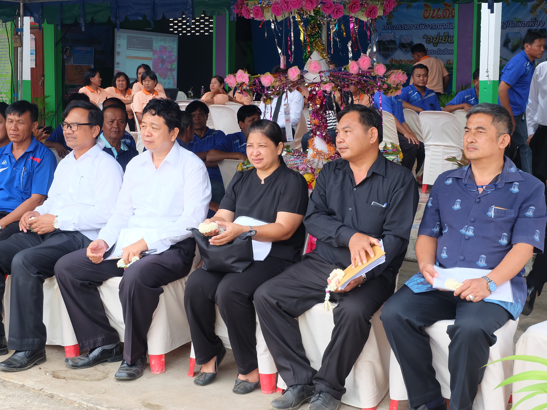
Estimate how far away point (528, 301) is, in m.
5.287
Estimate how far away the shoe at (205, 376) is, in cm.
404.0
